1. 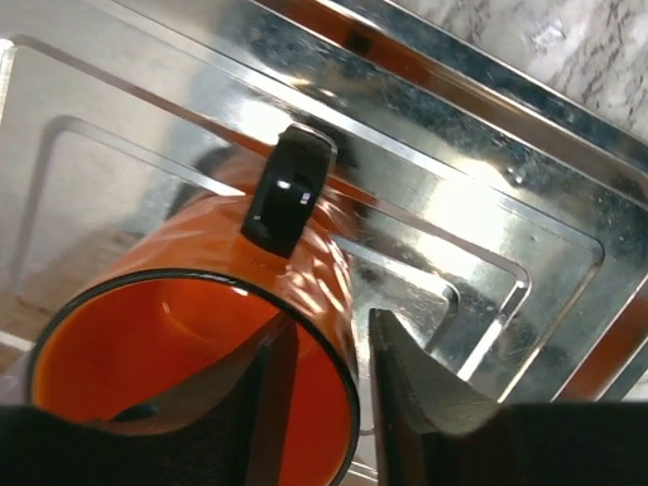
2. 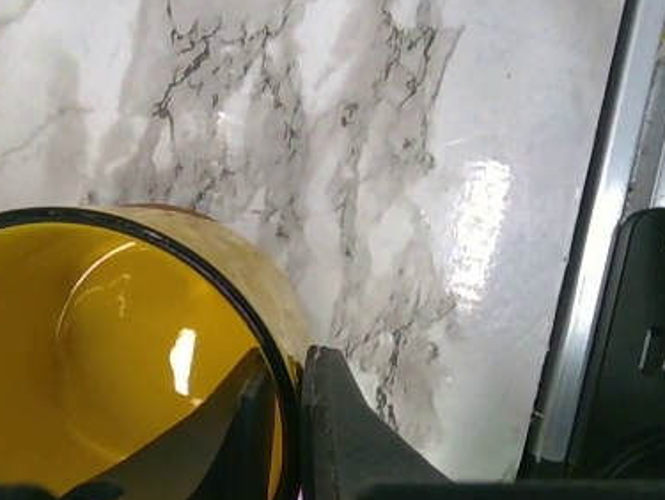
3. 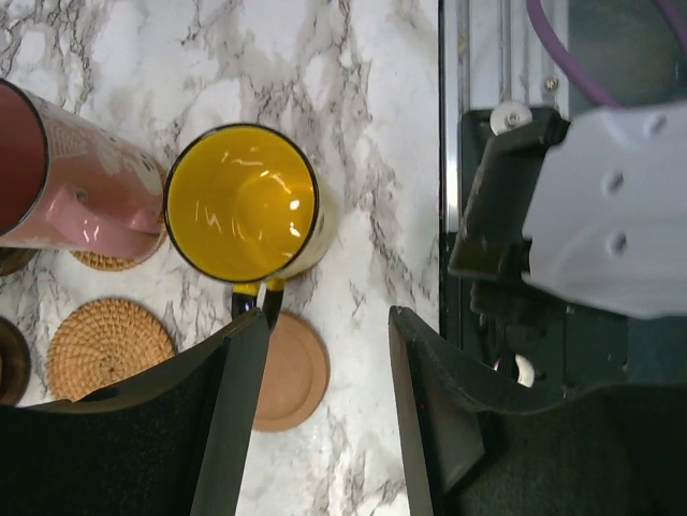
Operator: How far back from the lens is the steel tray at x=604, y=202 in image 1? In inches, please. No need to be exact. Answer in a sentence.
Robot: The steel tray at x=604, y=202 in image 1 sits about 7 in away.
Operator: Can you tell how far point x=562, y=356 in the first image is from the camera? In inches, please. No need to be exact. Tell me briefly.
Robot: Roughly 8 in from the viewpoint.
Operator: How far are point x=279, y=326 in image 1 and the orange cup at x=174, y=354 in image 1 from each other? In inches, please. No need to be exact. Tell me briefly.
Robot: approx 3 in
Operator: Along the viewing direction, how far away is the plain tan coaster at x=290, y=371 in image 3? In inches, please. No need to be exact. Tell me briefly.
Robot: Roughly 12 in from the viewpoint.
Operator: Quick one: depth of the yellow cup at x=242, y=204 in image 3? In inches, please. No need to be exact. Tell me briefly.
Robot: Roughly 12 in.
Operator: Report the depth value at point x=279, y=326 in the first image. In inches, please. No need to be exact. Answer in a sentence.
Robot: I'd say 5 in.
